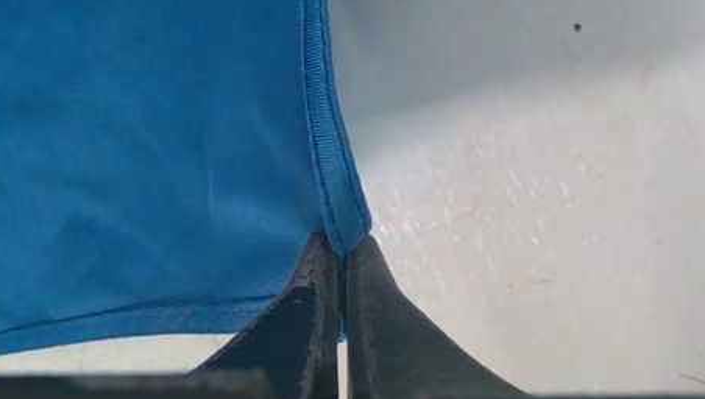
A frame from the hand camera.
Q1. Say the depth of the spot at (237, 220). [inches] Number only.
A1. 7.5

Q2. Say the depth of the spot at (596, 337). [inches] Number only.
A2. 7.6

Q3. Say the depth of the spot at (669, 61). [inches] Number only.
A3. 6.1

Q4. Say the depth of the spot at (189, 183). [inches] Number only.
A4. 7.7

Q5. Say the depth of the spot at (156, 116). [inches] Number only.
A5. 7.4

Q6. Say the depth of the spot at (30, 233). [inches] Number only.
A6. 8.8

